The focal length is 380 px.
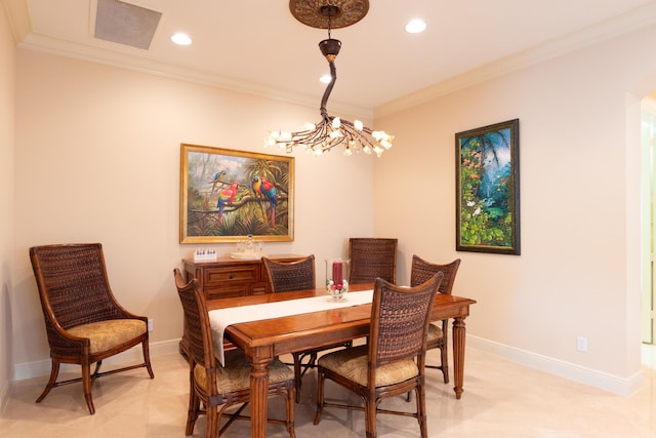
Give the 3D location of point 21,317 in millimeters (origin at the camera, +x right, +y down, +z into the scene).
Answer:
(-2532, 812, 3146)

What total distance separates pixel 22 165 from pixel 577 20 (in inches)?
181

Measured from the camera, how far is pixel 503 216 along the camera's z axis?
145 inches

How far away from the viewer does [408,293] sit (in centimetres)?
208

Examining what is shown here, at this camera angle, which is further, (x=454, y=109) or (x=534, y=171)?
(x=454, y=109)

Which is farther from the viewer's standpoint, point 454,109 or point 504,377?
point 454,109

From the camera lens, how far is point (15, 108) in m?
3.13

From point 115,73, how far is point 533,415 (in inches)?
174

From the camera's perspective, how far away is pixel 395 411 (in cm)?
251

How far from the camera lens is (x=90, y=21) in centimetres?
297

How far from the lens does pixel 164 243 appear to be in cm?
378

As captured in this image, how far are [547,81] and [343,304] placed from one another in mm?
2685

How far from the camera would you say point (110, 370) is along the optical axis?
329cm

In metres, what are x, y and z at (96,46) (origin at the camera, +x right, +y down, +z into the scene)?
(-2.05, -1.53, 3.39)

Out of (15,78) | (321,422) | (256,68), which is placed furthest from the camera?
(256,68)

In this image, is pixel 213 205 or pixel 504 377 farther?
pixel 213 205

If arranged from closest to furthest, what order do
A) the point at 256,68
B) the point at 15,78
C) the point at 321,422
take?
the point at 321,422, the point at 15,78, the point at 256,68

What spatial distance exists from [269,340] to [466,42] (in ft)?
9.67

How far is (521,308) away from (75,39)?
463cm

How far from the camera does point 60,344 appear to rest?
273cm

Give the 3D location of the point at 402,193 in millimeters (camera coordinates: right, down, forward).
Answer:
(944, -325, 4844)

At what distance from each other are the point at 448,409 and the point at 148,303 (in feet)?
9.31

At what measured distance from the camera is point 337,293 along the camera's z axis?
2709mm
